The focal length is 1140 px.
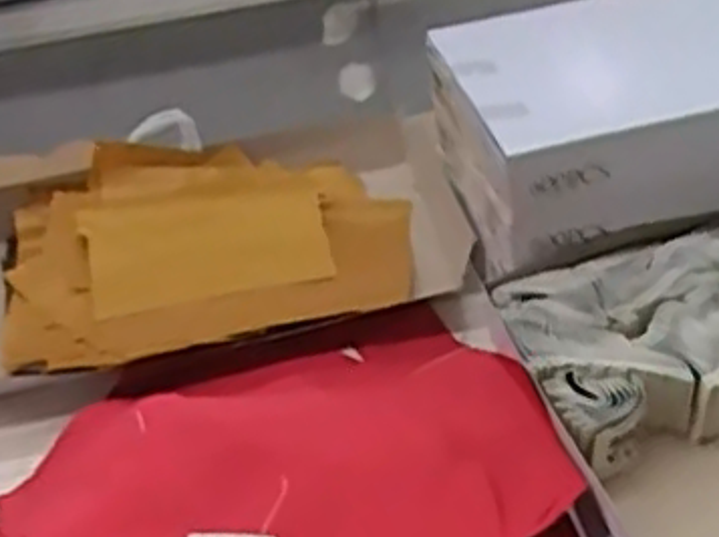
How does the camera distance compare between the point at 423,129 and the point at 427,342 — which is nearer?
the point at 427,342

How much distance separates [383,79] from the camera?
111.2cm

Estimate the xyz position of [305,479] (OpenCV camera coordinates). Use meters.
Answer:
(-0.023, 0.090, 0.490)

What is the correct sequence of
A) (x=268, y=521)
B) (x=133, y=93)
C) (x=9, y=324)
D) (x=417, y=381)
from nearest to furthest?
(x=268, y=521) → (x=417, y=381) → (x=9, y=324) → (x=133, y=93)

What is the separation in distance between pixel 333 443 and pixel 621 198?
0.196 metres

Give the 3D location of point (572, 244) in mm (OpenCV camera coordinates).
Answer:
(113, -13, 596)

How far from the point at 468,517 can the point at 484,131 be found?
22.2 cm

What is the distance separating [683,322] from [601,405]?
0.073 meters

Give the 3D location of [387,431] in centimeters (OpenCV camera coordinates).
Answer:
(1.4, 7.7, 54.3)

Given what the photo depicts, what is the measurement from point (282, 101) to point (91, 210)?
1.205 ft

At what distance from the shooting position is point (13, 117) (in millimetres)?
1061

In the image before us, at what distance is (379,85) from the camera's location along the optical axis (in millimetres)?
1112

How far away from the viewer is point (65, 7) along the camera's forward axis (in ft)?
3.643

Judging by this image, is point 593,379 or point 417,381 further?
point 417,381

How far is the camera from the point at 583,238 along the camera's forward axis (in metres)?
0.594

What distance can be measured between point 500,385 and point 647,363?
2.93 inches

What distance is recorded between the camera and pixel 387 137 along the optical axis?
0.759 m

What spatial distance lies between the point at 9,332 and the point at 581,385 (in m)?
0.333

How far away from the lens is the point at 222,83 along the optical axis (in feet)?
3.552

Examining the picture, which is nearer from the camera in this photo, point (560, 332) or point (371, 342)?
point (560, 332)

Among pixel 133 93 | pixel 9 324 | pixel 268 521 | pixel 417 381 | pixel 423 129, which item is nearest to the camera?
pixel 268 521

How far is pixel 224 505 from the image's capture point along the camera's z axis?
46.3cm

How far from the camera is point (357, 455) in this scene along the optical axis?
0.520 metres
